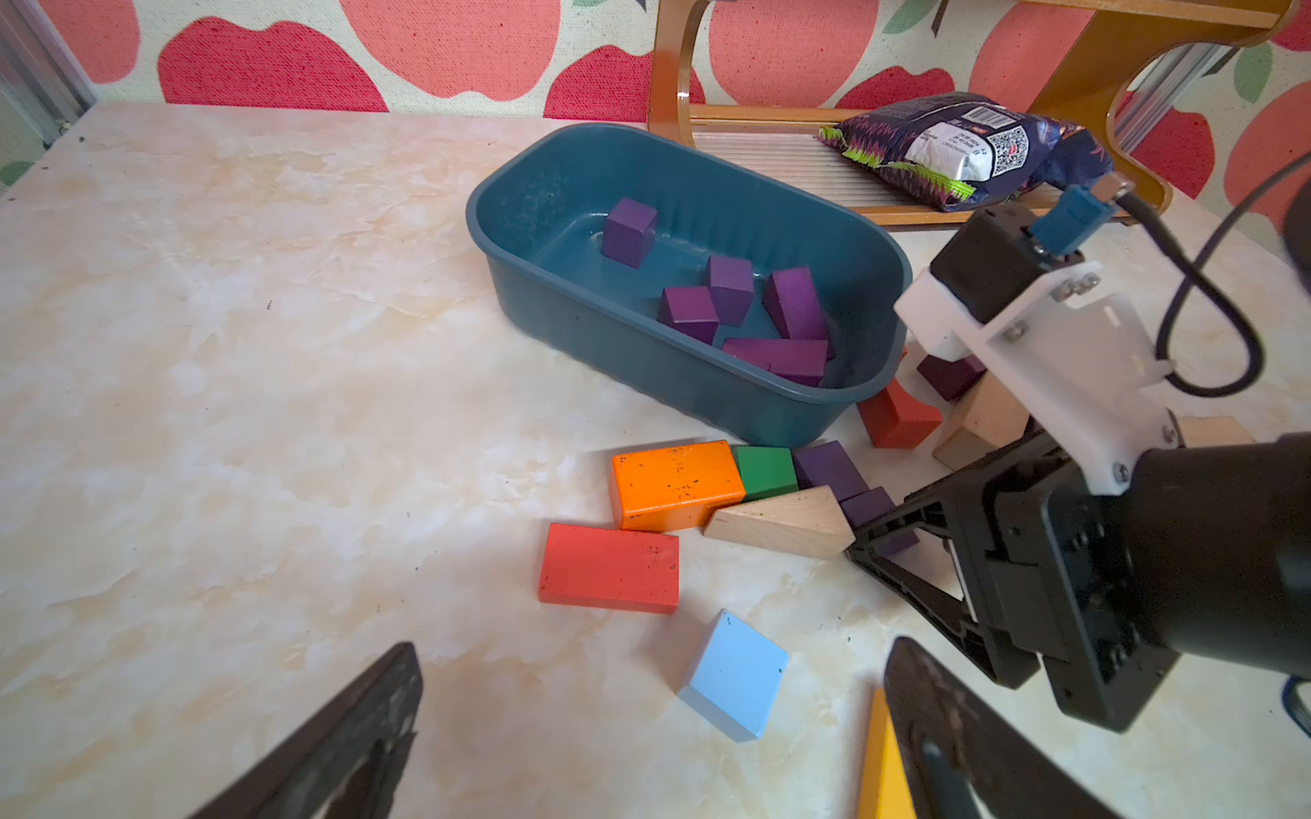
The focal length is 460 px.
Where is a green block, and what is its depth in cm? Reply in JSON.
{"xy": [767, 470], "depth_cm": 23.6}
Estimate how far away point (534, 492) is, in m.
0.23
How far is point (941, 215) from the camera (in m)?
0.39
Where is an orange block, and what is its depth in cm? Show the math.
Location: (671, 487)
Endpoints: (611, 497), (740, 479)
Span in the image = √((740 - 611)² + (497 - 479)²) = 130 px
Real span ≈ 6.1 cm
Depth = focal length · real span / span in the image = 460 · 6.1 / 130 = 21.6 cm
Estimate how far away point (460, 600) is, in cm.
19.8
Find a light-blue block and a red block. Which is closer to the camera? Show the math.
Light-blue block: at (735, 678), depth ≈ 16.9 cm
Red block: at (603, 567), depth ≈ 19.8 cm
Compare the depths: 16.9 < 19.8
Closer to the camera: light-blue block
